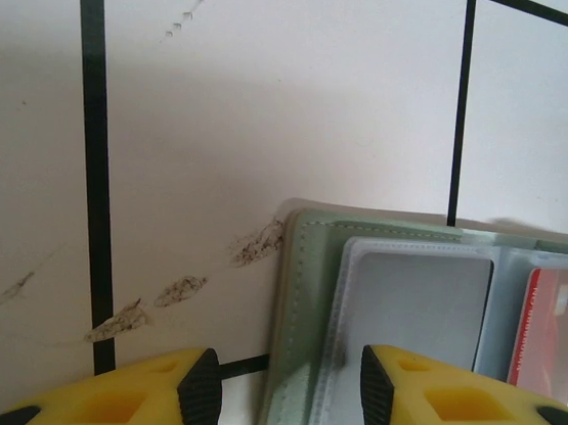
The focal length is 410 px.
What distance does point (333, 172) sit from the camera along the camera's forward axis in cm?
10.1

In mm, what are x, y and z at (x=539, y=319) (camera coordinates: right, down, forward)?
(89, 37, 139)

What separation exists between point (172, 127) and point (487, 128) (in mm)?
99

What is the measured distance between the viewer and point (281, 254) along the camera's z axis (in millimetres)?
97

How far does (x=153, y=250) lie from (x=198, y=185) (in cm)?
1.6

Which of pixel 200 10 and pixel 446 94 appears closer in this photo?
pixel 200 10

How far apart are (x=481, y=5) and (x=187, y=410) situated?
13.1 centimetres

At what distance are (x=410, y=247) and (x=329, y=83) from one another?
5.0 cm

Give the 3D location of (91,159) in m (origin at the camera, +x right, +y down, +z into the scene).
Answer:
(-0.035, -0.010, 0.074)

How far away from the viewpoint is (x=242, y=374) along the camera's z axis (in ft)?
0.315

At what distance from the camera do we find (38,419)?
60 mm

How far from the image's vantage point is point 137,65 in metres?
0.076

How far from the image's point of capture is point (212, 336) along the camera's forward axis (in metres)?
0.091

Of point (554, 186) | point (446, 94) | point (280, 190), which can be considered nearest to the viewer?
point (280, 190)

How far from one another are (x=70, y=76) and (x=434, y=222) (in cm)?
10.1

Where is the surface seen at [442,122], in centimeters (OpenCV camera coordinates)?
(4.6, -2.6, 11.7)

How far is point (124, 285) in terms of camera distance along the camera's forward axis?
8.0 centimetres

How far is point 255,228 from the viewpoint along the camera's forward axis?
0.092 meters

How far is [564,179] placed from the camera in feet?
0.503

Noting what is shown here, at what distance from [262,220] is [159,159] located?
0.087 feet

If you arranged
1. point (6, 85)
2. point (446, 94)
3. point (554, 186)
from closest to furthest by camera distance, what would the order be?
point (6, 85) < point (446, 94) < point (554, 186)

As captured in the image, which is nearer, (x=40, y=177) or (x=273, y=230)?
(x=40, y=177)
